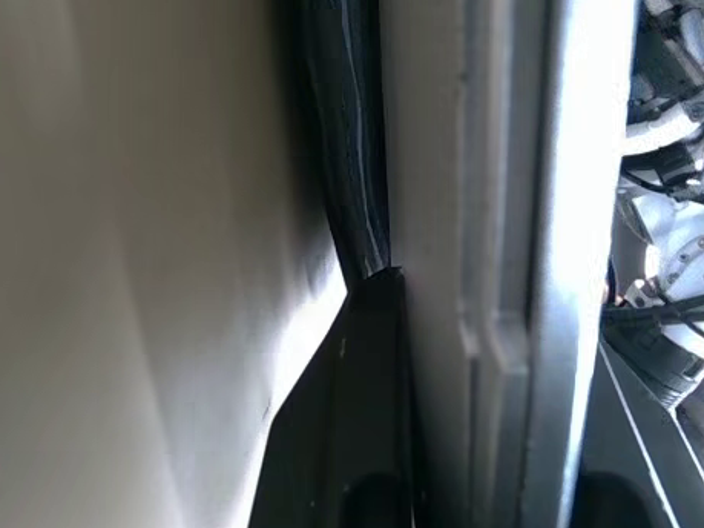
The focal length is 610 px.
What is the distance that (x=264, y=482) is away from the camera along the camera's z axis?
64 millimetres

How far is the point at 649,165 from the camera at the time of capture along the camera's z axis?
27.2cm

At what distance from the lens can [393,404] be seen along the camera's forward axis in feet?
0.219

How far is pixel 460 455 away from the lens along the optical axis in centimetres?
6.1

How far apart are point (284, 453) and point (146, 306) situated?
30 mm

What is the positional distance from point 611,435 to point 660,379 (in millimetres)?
307

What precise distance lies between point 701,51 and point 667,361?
17.5 centimetres

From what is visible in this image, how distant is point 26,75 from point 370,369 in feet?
0.170

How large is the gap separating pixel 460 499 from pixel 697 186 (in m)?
0.263

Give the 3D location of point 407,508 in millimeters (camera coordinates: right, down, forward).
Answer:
(6, 25, 63)

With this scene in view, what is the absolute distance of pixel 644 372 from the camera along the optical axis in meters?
0.333

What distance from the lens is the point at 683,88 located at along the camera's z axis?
241 millimetres

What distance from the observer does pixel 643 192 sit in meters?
0.293

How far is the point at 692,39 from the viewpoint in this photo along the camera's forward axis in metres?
0.235

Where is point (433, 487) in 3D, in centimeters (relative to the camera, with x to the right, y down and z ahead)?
(0.9, 2.5, 6.8)

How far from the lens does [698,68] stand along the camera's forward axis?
0.776 feet

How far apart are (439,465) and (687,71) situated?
0.780 ft

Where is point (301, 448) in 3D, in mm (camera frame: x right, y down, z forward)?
(-5, 20, 66)
